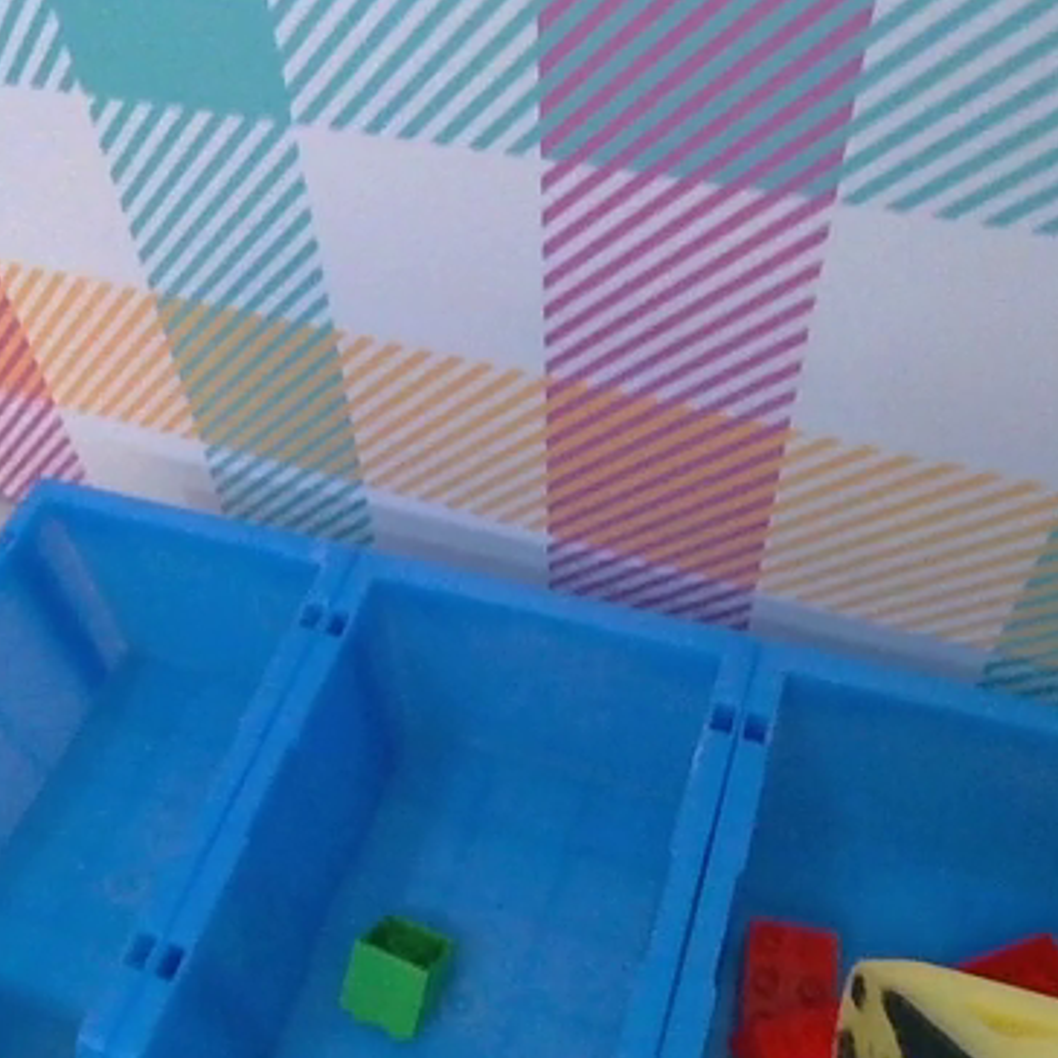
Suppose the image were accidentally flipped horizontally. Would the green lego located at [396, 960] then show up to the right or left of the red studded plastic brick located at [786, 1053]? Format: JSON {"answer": "right"}
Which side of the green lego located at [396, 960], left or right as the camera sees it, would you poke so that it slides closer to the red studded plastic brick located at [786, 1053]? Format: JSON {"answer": "left"}
